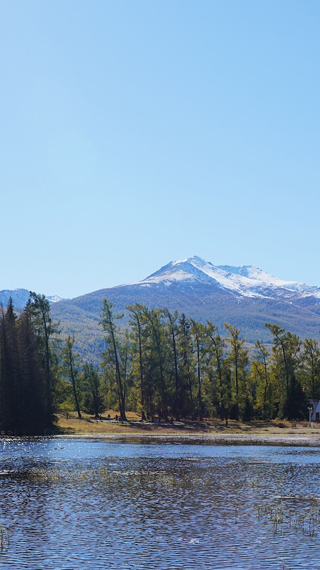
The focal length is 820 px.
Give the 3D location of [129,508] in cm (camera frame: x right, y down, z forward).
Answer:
(-159, 1189, 4206)

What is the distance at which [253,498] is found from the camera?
154ft

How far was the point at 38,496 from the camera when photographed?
47.3 metres

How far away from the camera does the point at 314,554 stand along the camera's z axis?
29.0 m

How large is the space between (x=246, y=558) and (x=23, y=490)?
1005 inches

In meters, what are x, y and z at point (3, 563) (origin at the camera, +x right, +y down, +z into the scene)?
(-5.26, 9.44, 26.53)

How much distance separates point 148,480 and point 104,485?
4.37 m

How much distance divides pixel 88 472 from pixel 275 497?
70.6 feet

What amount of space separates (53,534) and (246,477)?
1217 inches

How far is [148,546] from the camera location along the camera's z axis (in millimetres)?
30409

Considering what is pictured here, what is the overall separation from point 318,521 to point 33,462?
140ft

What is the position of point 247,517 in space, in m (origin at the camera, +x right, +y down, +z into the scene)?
(4.28, 11.42, 38.88)

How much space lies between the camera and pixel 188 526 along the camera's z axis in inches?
1408

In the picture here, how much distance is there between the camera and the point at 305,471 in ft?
222

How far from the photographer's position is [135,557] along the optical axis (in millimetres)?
28066

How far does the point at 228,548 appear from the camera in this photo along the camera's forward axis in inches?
1183

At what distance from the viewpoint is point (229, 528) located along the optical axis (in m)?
35.2
